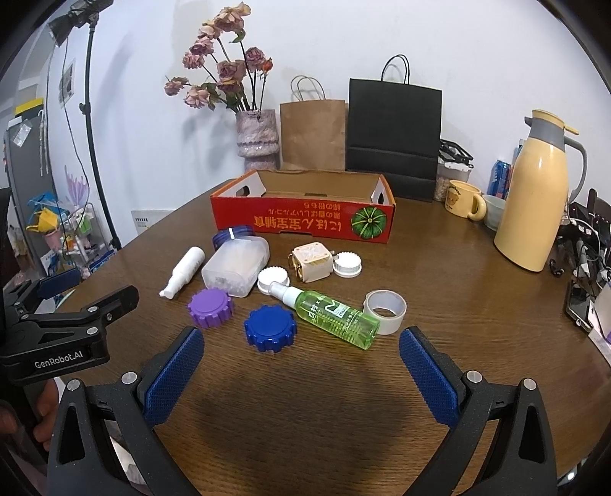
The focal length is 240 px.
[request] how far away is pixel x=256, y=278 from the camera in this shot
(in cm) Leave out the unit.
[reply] 29.1
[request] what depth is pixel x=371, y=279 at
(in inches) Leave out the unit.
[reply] 12.1
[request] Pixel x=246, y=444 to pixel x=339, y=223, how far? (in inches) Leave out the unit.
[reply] 13.1
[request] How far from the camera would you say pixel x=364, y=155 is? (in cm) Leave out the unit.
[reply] 57.2
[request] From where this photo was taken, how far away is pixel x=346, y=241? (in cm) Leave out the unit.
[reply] 39.0
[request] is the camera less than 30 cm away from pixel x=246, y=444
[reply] yes
